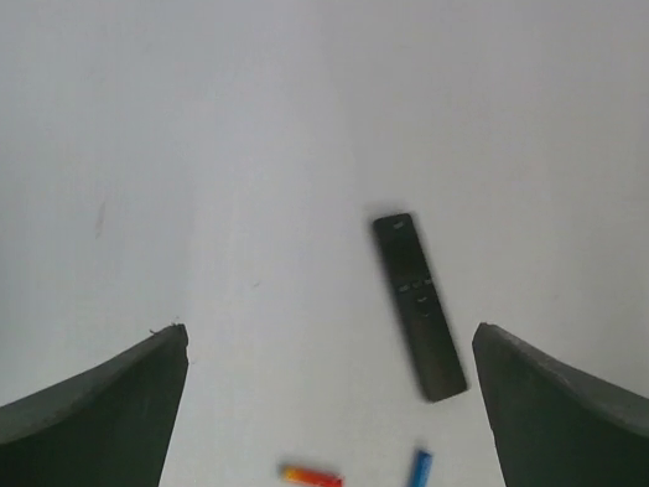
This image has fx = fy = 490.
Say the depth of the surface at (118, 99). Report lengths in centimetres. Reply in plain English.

The surface at (118, 99) has a depth from the camera of 37.3 cm.

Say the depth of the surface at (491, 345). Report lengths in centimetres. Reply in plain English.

The surface at (491, 345) has a depth from the camera of 13.4 cm.

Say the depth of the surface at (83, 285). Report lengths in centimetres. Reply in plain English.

The surface at (83, 285) has a depth from the camera of 33.4 cm.

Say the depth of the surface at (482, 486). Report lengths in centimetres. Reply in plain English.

The surface at (482, 486) has a depth from the camera of 36.0 cm.

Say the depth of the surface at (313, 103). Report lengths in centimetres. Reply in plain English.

The surface at (313, 103) has a depth from the camera of 41.0 cm.

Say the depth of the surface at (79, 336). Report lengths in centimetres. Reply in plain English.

The surface at (79, 336) has a depth from the camera of 32.5 cm.

